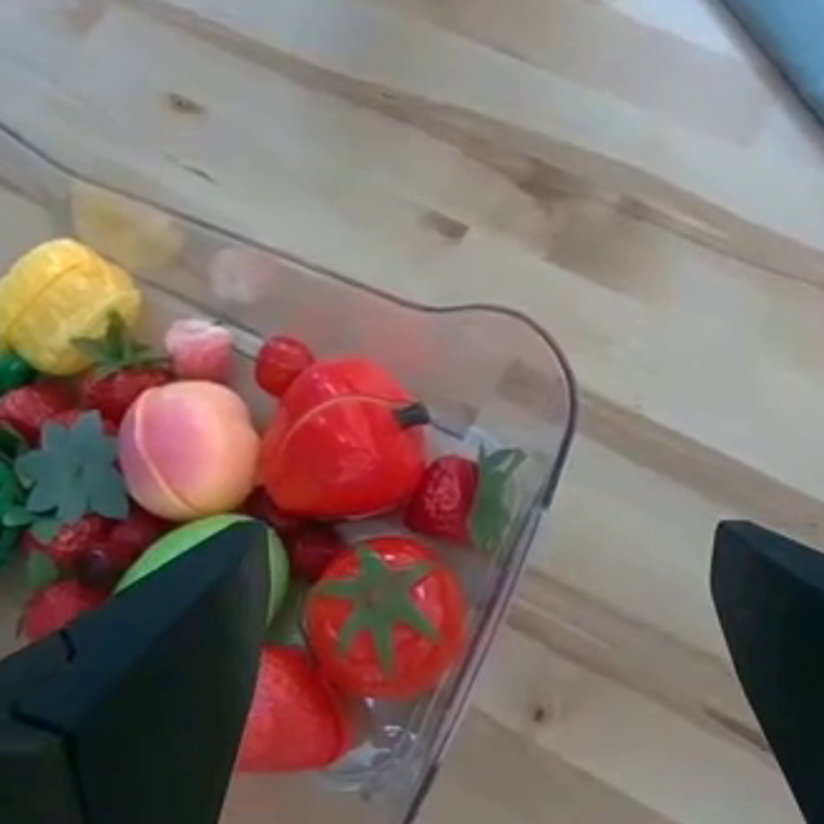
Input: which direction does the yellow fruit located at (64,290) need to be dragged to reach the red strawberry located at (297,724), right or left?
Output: right
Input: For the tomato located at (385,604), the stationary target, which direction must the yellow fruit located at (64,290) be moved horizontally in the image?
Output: right
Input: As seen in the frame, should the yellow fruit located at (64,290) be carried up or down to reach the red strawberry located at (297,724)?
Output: down
